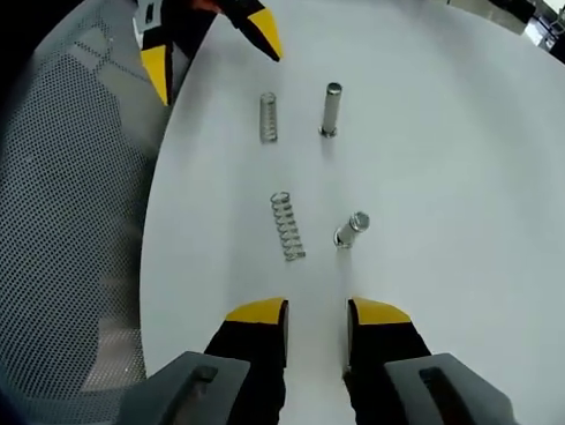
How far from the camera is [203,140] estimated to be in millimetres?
223

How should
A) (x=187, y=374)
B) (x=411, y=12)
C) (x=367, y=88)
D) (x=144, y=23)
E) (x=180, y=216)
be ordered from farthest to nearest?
(x=411, y=12) → (x=367, y=88) → (x=180, y=216) → (x=144, y=23) → (x=187, y=374)

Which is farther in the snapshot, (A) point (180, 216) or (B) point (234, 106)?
(B) point (234, 106)

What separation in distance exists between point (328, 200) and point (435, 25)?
396 mm

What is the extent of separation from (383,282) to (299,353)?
0.085 metres

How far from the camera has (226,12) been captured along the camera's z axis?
0.499 ft

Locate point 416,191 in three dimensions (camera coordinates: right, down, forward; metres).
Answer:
(0.117, -0.018, 0.190)

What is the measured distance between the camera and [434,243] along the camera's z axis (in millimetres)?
176

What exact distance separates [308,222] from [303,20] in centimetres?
30.3

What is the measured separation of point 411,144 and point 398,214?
7.4cm

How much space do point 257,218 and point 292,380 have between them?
0.133 metres

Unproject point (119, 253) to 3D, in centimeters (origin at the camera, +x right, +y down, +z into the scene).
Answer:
(-16.6, 4.4, 20.5)

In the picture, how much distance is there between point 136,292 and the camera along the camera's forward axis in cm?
21.5

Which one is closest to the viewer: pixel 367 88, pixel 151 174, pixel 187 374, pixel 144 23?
pixel 187 374

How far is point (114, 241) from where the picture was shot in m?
0.202

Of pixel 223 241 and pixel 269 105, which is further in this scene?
pixel 269 105

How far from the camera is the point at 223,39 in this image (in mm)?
275

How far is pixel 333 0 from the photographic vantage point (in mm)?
299

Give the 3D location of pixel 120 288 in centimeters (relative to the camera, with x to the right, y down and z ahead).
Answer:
(-16.3, 7.7, 19.6)

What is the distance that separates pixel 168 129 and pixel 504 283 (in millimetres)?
378

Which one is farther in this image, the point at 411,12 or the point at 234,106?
the point at 411,12

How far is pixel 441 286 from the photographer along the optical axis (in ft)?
0.540

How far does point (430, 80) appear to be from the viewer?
0.229 meters
